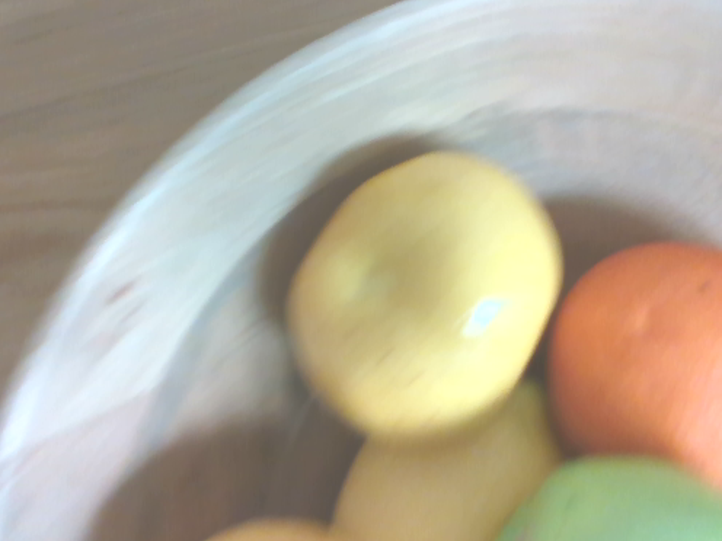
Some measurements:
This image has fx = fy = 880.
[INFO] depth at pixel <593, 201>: 11.4 inches.
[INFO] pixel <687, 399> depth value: 9.6 inches.
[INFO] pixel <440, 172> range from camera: 10.1 inches.
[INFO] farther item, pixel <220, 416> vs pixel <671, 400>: Pixel <220, 416>.
